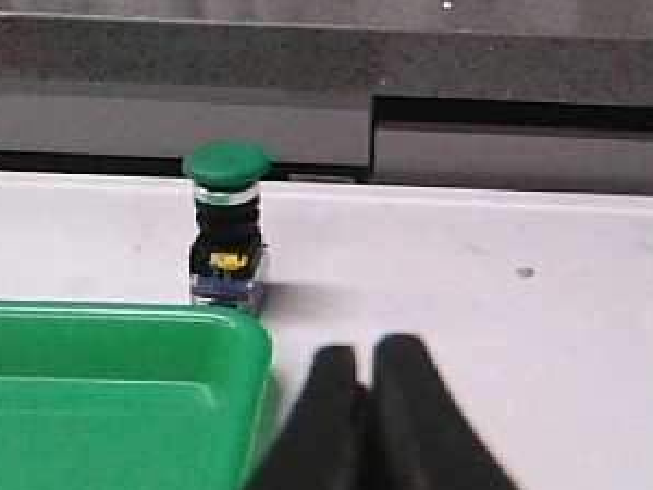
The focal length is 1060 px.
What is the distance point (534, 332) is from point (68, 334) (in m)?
0.202

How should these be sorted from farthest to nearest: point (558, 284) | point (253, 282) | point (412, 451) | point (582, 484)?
point (558, 284) > point (253, 282) > point (582, 484) > point (412, 451)

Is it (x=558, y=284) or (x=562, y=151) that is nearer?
(x=558, y=284)

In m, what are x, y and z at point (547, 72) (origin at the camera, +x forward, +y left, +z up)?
(0.568, -0.120, 0.093)

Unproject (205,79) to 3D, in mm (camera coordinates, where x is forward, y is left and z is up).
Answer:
(596, 68, 93)

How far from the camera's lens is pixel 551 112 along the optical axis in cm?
59.9

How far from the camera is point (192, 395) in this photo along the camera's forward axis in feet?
1.474

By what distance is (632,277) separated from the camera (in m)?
0.523

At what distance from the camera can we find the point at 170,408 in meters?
0.443

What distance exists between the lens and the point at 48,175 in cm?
63.0

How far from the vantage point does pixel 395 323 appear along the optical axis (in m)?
0.493

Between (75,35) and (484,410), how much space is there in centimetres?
31.4

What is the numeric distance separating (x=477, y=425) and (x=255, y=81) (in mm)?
250

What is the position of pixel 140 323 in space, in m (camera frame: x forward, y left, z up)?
(0.450, 0.077, -0.032)

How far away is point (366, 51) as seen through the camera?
575 mm

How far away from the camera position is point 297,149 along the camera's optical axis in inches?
24.25

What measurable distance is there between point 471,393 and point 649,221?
187 mm

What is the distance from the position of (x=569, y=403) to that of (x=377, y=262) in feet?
0.446

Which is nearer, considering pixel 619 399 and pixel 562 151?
pixel 619 399

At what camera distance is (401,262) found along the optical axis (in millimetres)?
540

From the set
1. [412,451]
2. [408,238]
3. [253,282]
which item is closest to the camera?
[412,451]
